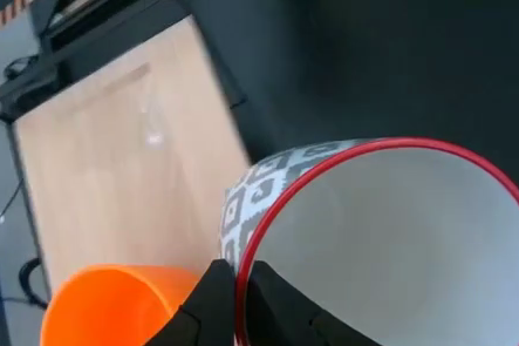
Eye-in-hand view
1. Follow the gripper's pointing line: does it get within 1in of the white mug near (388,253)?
No
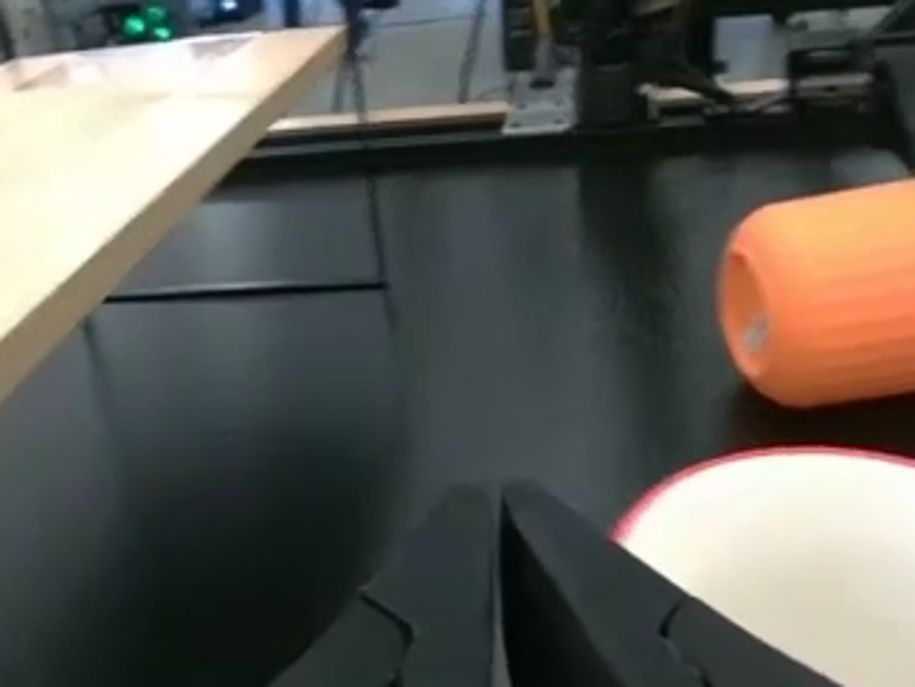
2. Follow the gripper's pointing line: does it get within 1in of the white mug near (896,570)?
No
